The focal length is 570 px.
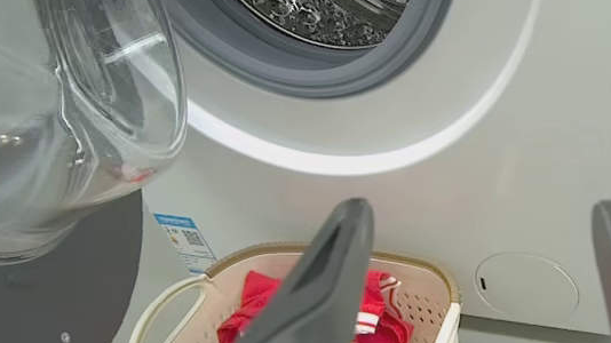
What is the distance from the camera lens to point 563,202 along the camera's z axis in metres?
0.424

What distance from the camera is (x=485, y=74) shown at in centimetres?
40.7

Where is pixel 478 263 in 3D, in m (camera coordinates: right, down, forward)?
(0.159, 0.088, 0.516)

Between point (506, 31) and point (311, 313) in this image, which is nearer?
point (311, 313)

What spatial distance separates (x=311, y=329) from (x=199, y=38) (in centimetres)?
48.2

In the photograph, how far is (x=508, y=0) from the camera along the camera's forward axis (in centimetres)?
36.3

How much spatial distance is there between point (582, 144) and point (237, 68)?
12.01 inches

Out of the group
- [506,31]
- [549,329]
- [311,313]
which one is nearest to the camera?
[311,313]

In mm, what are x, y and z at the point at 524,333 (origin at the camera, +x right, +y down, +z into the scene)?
(223, 170, 560)

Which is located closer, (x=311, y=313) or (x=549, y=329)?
(x=311, y=313)

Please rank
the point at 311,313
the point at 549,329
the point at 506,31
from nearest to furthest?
1. the point at 311,313
2. the point at 506,31
3. the point at 549,329

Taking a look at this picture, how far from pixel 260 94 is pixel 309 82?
0.061 metres

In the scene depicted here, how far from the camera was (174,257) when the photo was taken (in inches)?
34.76

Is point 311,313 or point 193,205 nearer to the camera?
point 311,313

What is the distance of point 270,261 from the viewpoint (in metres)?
0.600

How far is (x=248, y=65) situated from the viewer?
527mm

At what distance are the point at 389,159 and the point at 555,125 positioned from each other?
0.157 meters

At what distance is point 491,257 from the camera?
0.503 meters

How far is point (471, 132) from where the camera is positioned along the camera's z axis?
425 millimetres

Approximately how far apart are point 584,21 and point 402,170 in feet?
0.675

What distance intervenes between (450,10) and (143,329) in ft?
1.208

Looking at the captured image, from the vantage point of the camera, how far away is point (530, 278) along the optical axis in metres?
0.494

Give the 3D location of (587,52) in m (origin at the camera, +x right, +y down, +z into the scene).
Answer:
(0.180, -0.079, 0.339)
